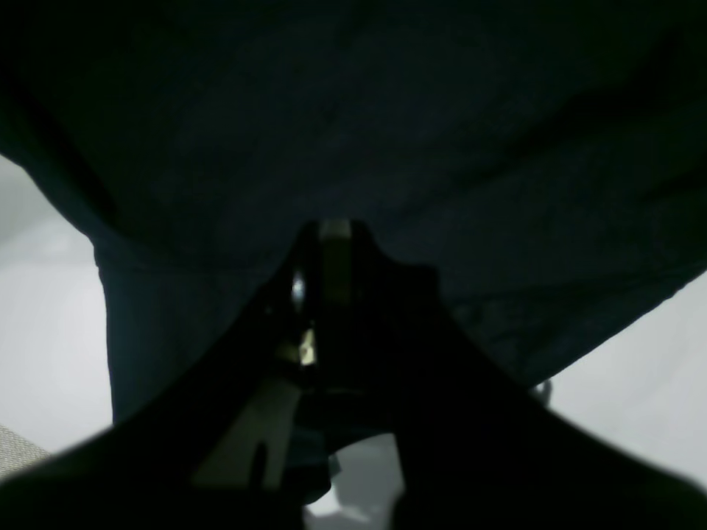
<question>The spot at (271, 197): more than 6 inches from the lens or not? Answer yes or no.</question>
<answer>Yes.</answer>
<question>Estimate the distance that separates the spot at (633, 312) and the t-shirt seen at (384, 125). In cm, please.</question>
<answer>16.3 centimeters.</answer>
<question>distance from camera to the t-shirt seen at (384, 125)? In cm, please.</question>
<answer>20.1 centimeters.</answer>
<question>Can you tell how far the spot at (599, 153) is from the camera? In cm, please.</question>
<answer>20.1 centimeters.</answer>
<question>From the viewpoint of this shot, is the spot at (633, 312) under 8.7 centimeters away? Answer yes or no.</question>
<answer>No.</answer>
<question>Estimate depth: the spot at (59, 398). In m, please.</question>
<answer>0.225 meters.</answer>
